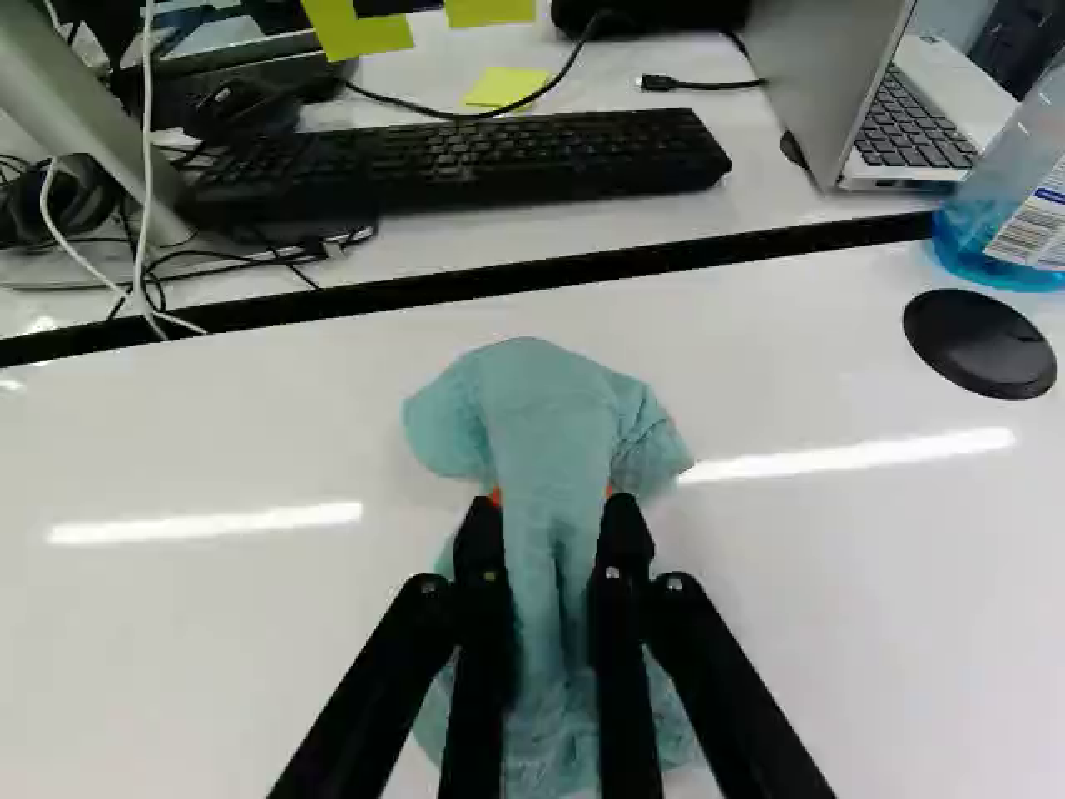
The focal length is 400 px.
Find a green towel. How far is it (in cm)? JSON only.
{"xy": [558, 418], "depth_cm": 14.4}
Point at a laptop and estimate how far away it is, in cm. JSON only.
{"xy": [907, 125], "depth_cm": 32.8}
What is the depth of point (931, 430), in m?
0.215
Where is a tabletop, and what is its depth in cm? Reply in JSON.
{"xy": [202, 668], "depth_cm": 17.4}
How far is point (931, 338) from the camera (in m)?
0.244
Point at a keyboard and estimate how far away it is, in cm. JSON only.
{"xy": [451, 163], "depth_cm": 31.3}
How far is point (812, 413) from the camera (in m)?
0.225
